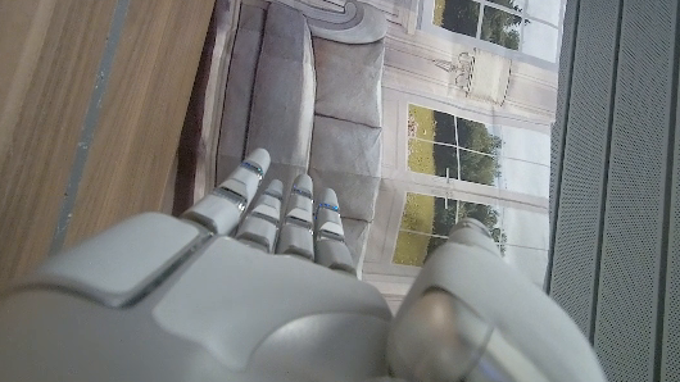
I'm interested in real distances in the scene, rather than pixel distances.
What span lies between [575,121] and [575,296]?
705 mm

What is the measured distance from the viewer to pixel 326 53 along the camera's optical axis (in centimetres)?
60.8

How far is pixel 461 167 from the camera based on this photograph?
642 mm

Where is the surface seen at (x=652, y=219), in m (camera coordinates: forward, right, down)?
(1.001, 1.144, 0.097)

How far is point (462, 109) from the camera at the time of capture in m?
0.683

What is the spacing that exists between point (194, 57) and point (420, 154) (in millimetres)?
471

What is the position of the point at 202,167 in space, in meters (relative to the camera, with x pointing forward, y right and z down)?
(0.539, -0.255, -0.041)

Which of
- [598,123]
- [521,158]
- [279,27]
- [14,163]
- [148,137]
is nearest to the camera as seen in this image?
[14,163]

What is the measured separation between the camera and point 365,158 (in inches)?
22.91

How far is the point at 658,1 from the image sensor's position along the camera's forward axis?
107.5 centimetres

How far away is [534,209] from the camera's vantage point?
685 mm

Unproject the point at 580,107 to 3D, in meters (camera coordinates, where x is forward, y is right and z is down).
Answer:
(1.228, 1.071, -0.346)

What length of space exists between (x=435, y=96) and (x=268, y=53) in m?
0.384

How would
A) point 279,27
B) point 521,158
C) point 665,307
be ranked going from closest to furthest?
point 279,27
point 521,158
point 665,307

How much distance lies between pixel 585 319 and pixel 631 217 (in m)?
0.414

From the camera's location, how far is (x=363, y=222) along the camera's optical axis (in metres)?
0.604

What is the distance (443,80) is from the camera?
677 mm

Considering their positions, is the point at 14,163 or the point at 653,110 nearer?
the point at 14,163

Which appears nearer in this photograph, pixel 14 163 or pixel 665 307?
pixel 14 163

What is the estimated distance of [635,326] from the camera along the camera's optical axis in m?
1.000

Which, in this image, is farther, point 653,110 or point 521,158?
point 653,110

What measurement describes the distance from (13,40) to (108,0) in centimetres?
10.7

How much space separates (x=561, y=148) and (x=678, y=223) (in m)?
0.455
